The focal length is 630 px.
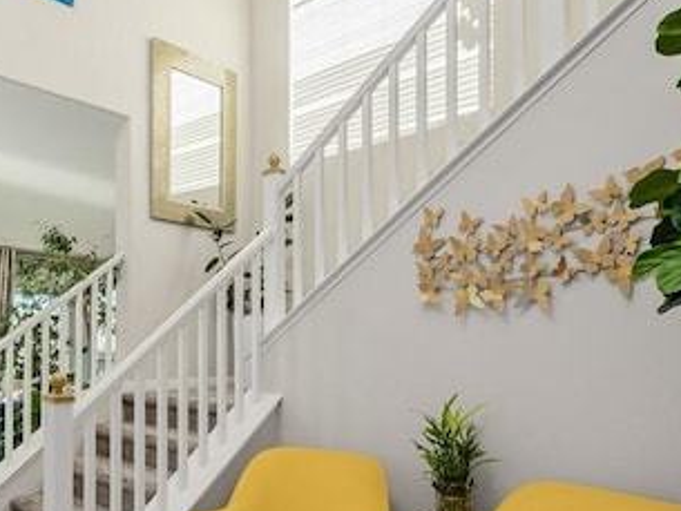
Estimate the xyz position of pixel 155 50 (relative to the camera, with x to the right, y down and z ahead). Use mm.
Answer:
(-1235, -1334, 4176)

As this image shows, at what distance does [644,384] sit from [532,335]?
36 centimetres

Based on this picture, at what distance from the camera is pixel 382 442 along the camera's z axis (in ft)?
8.69

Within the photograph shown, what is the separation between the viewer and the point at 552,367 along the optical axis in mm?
2368

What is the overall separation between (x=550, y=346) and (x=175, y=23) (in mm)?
3367

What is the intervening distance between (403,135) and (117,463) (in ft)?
9.21

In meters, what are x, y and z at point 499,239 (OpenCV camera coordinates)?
(0.54, -0.04, 2.52)

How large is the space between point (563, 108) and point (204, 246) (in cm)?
263

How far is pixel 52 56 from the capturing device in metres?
3.58

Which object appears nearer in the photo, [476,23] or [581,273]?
[581,273]

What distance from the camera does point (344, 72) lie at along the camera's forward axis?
463 cm

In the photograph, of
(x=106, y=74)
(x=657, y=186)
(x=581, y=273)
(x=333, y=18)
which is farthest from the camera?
(x=333, y=18)

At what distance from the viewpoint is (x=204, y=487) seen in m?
2.50

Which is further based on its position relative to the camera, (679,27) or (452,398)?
(452,398)

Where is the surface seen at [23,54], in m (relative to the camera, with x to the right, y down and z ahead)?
(-1.79, -1.14, 3.44)

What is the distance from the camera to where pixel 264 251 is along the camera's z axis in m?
3.16

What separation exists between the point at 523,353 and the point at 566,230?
0.44m

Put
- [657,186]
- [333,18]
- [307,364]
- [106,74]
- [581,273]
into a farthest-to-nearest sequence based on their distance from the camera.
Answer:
[333,18], [106,74], [307,364], [581,273], [657,186]

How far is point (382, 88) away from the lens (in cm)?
449

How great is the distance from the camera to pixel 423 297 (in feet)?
8.62

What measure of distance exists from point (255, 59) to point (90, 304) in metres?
2.37

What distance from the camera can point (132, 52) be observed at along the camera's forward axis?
4.08 meters

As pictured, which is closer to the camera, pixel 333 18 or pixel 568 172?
pixel 568 172
